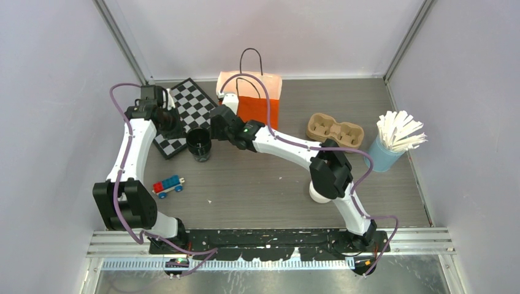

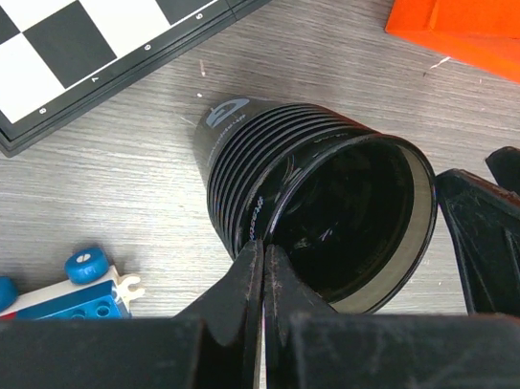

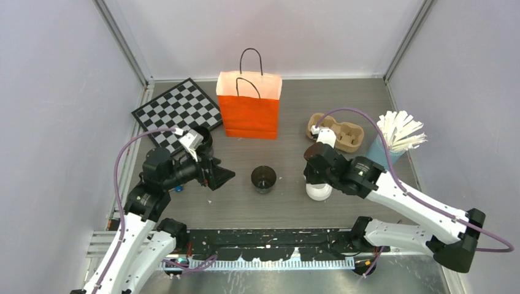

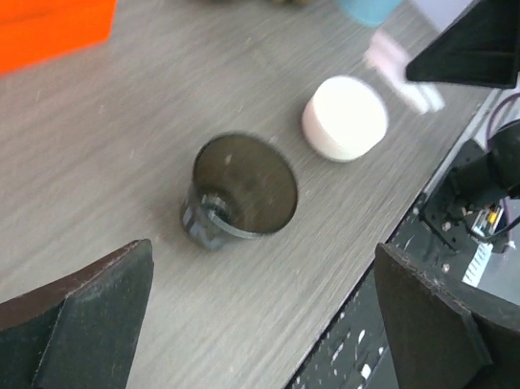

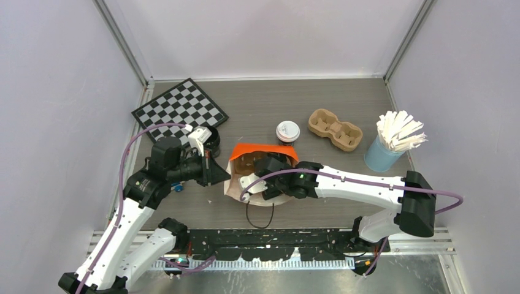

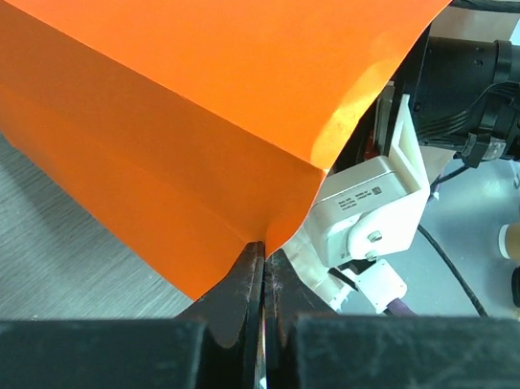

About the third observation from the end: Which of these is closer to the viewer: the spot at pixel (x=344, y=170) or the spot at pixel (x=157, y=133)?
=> The spot at pixel (x=157, y=133)
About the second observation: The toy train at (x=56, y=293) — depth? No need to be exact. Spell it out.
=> Twenty-eight centimetres
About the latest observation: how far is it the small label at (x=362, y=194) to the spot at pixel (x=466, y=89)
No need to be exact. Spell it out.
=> Eight centimetres
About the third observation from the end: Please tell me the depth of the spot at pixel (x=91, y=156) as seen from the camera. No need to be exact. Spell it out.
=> Thirty-seven centimetres
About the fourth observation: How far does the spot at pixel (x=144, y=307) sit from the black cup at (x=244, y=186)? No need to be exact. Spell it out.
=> Twenty-five centimetres
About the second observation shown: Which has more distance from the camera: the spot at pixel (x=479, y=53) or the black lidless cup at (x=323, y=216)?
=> The spot at pixel (x=479, y=53)
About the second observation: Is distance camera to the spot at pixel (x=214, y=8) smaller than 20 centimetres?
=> No
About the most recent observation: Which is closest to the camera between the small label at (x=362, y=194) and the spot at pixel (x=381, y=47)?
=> The spot at pixel (x=381, y=47)
